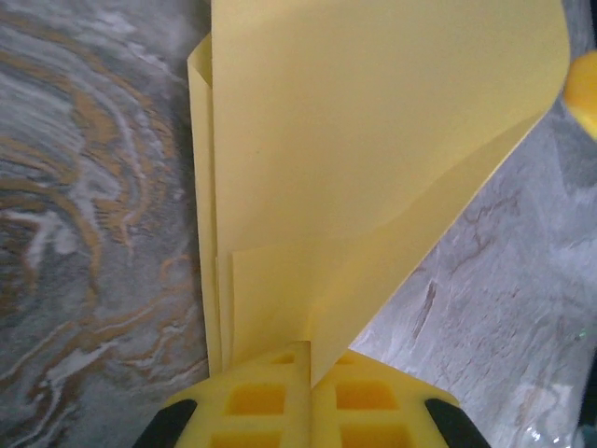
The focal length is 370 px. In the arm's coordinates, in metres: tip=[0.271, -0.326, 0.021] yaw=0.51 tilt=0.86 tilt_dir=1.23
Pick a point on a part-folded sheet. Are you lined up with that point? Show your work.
Part-folded sheet: at (373, 140)
Where the gripper would land if lowered straight down: (293, 357)
Error right in the image ≈ 0.007 m
Error up in the image ≈ 0.055 m
Image right, in the arm's axes = (cos(yaw), sin(yaw)) = (cos(0.51), sin(0.51)) = (0.873, 0.488)
Image up, in the arm's axes = (-sin(yaw), cos(yaw)) = (-0.488, 0.873)
Move = error right × image right + error up × image up = 0.007 × (0.873, 0.488) + 0.055 × (-0.488, 0.873) = (-0.021, 0.051) m
New position = tip + move = (0.271, -0.326) + (-0.021, 0.051) = (0.250, -0.275) m
Length of the move = √((-0.021)² + 0.051²) = 0.055 m
Lined up (within 0.02 m)? 0.055 ≥ 0.02, so no
